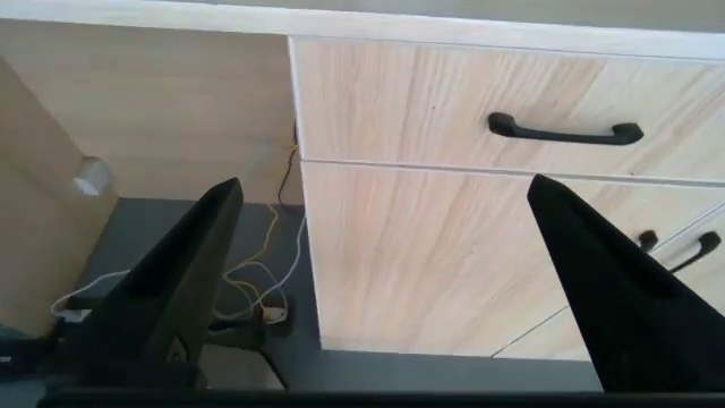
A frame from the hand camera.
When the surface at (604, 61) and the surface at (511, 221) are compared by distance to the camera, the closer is the surface at (604, 61).
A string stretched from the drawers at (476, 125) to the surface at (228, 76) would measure 27.8 inches.
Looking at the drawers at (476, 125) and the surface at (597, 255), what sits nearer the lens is the surface at (597, 255).
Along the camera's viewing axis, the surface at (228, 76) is 34.0 inches out.
